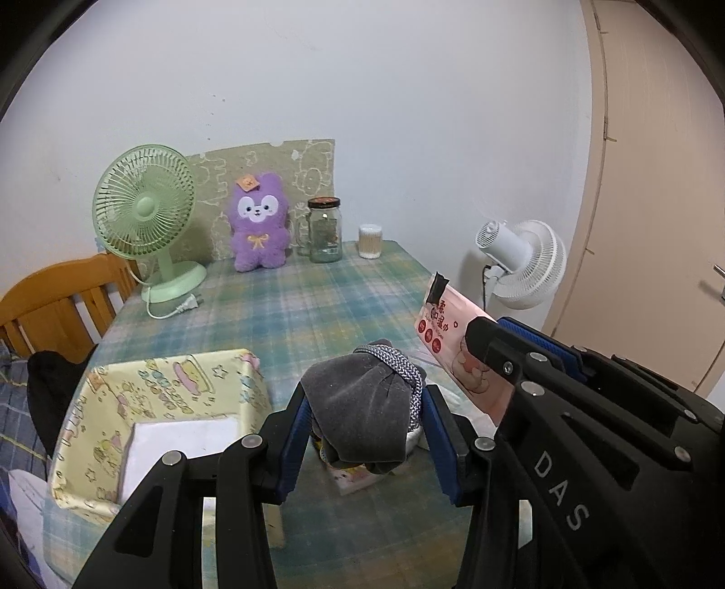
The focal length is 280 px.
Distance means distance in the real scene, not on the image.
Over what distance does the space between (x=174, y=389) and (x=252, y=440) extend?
217mm

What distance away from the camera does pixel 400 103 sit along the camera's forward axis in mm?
550

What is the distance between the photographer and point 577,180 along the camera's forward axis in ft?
2.718

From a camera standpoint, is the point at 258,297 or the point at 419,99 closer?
the point at 258,297

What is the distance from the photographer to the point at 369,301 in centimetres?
48.7

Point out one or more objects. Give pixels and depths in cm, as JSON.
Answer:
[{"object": "green fan", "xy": [145, 213], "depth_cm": 34.1}, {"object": "yellow box", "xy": [150, 408], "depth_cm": 22.3}, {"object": "plaid tablecloth", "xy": [295, 308], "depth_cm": 46.3}]

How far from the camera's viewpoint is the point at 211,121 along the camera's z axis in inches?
17.50

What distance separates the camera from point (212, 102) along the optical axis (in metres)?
0.416

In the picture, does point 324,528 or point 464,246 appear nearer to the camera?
point 324,528

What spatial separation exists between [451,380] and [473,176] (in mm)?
673

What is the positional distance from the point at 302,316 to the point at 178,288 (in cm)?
30.3

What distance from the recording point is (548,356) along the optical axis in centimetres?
8.5

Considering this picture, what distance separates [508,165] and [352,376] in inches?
36.64

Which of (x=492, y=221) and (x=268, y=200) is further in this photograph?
(x=492, y=221)

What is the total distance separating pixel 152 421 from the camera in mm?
233

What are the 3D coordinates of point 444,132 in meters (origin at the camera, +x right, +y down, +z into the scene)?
(0.218, -0.507, 0.624)

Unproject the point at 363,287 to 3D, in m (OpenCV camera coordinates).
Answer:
(-0.004, -0.056, 0.524)

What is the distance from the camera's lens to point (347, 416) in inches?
4.02
